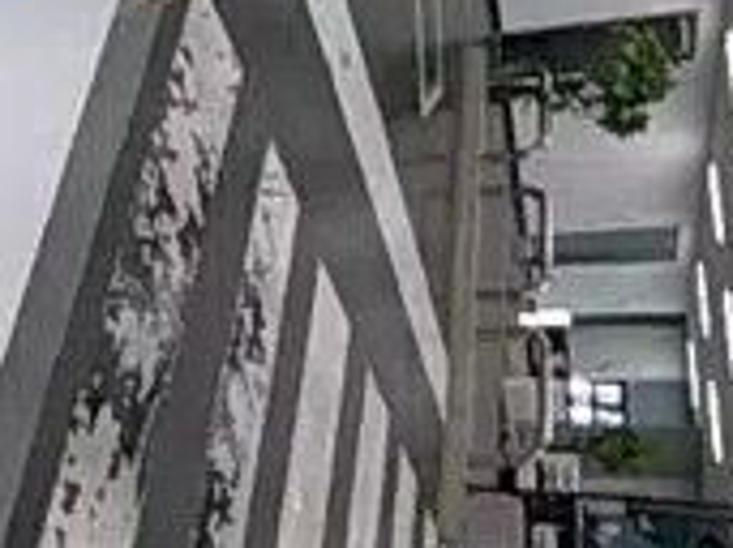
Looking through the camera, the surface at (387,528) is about 5.02 meters away.
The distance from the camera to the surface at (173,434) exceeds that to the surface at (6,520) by 0.77 meters.
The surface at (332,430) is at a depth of 4.01 meters.
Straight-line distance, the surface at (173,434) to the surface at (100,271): 0.57 meters.
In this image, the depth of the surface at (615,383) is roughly 10.30 meters.
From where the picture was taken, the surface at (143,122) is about 2.34 meters away.
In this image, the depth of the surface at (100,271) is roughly 2.08 meters.
